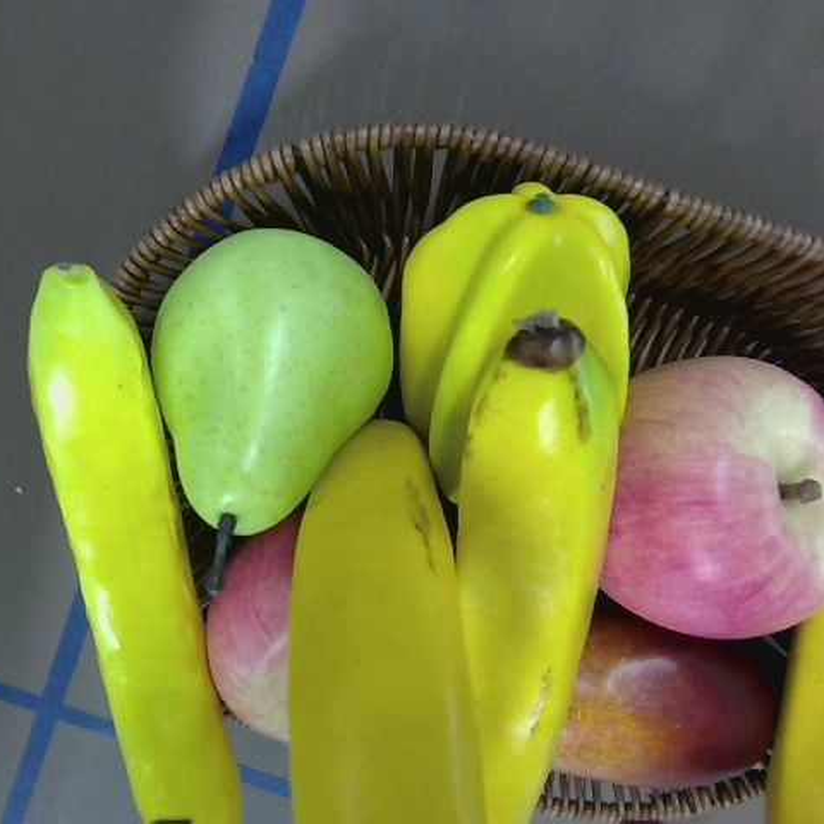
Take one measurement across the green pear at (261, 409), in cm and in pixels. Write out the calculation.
Physical size ≈ 6.4 cm
Edge pixels: (156, 323), (326, 462)
Apparent size = √((326 − 156)² + (462 − 323)²) = 220 px
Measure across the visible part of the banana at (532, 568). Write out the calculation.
Physical size ≈ 3.4 cm
Edge pixels: (458, 562), (598, 575)
Apparent size = √((598 − 458)² + (575 − 562)²) = 141 px
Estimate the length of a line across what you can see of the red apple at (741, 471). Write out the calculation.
Physical size ≈ 7.9 cm
Edge pixels: (719, 638), (756, 360)
Apparent size = √((756 − 719)² + (638 − 360)²) = 280 px
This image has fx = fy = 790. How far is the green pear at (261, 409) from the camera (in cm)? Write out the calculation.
Distance from the camera = focal length × physical size ÷ apparent size = 790 × 6.4 ÷ 220 = 23.0 cm
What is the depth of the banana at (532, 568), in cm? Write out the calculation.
Distance from the camera = focal length × physical size ÷ apparent size = 790 × 3.4 ÷ 141 = 19.0 cm
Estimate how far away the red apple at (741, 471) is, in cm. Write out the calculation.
Distance from the camera = focal length × physical size ÷ apparent size = 790 × 7.9 ÷ 280 = 22.3 cm
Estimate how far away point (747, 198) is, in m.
0.256
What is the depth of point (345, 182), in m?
0.231
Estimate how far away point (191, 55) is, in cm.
24.9
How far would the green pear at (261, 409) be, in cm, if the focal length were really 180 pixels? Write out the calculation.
Distance from the camera = focal length × physical size ÷ apparent size = 180 × 6.4 ÷ 220 = 5.2 cm
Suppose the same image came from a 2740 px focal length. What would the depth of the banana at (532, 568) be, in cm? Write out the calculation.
Distance from the camera = focal length × physical size ÷ apparent size = 2740 × 3.4 ÷ 141 = 66.1 cm
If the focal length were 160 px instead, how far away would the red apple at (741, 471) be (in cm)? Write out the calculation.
Distance from the camera = focal length × physical size ÷ apparent size = 160 × 7.9 ÷ 280 = 4.5 cm
